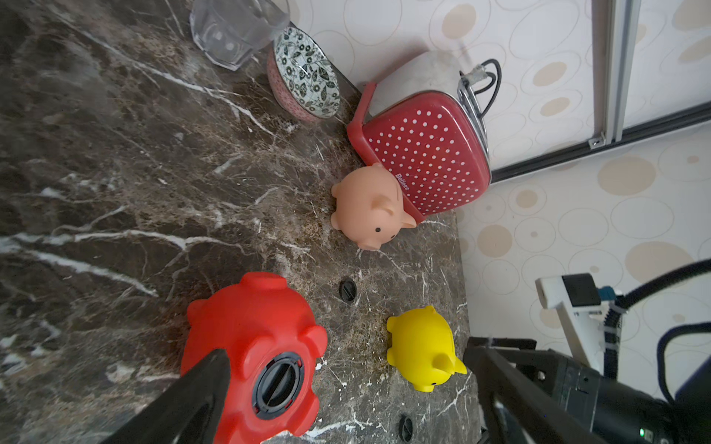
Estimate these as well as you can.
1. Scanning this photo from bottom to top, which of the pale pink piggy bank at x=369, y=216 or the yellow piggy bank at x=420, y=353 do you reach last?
The pale pink piggy bank.
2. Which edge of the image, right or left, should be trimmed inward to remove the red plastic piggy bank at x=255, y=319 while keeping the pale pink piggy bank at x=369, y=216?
Left.
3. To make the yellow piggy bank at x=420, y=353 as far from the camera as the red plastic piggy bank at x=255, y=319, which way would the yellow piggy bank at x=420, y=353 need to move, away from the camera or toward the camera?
Toward the camera.
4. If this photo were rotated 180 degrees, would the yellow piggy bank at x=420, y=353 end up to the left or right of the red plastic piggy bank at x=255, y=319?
Left.
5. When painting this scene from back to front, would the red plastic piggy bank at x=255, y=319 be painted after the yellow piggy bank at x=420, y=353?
Yes.
